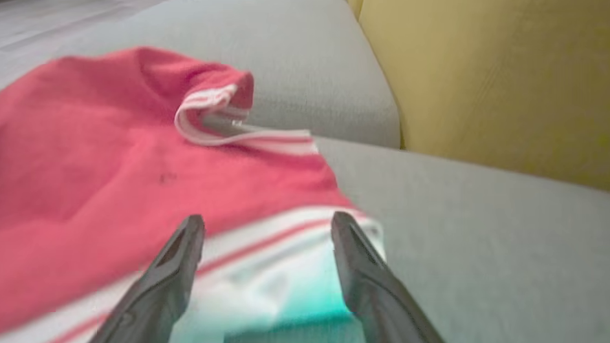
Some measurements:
* **d_depth(the point at (415, 10), the point at (468, 297)):** 45.0 cm
* **d_depth(the point at (566, 87), the point at (522, 220)):** 13.0 cm
* **d_depth(the point at (69, 79), the point at (37, 194)):** 5.9 cm
* **distance from the point at (37, 194) to the point at (522, 220):** 27.6 cm
* **d(the point at (468, 297), the point at (61, 19)):** 254.0 cm
